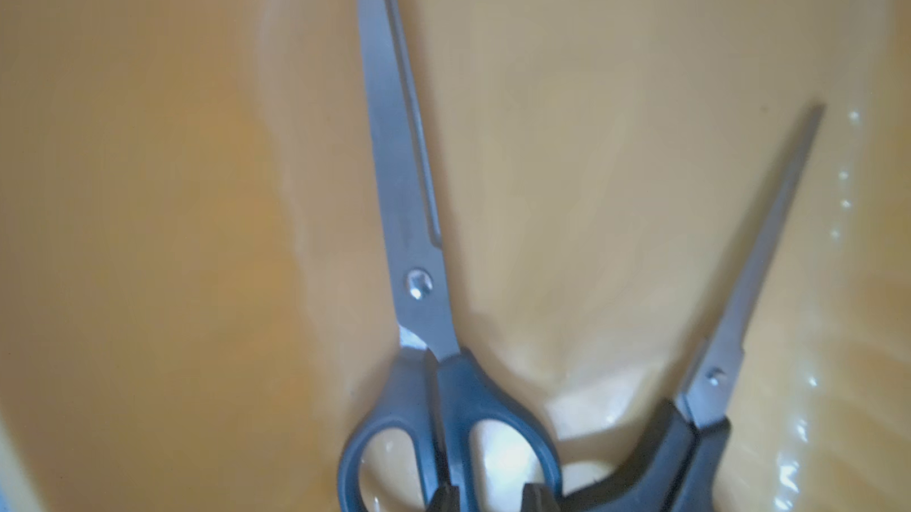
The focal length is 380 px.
Would you say the broad bright blade near column 403, row 172 is to the left of my fingertips? -> yes
Horizontally in the frame, is the hand to the right or left of the dark blue scissors near column 440, row 395? -> right
If the broad bright blade near column 403, row 172 is your reference, is the dark blue scissors near column 440, row 395 up or down in this image? -> down
